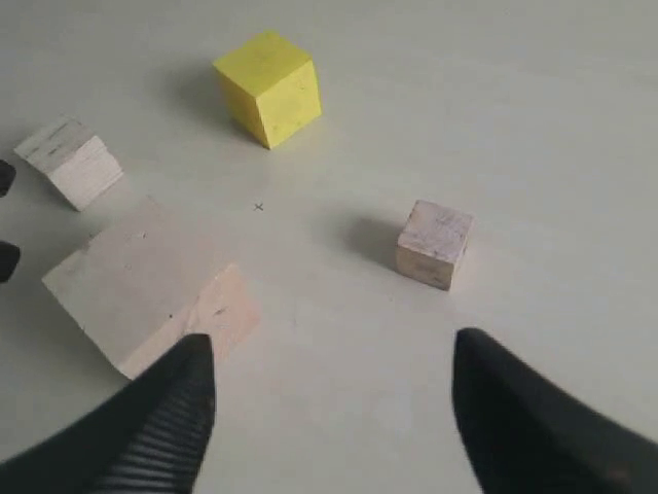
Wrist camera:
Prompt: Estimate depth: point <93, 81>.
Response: 51.8 cm.

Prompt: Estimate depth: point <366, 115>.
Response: 44.4 cm.

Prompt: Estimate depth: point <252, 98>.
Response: 39.0 cm.

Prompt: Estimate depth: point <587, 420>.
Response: 7.9 cm.

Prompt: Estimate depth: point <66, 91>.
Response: 51.5 cm.

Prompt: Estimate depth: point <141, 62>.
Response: 52.6 cm.

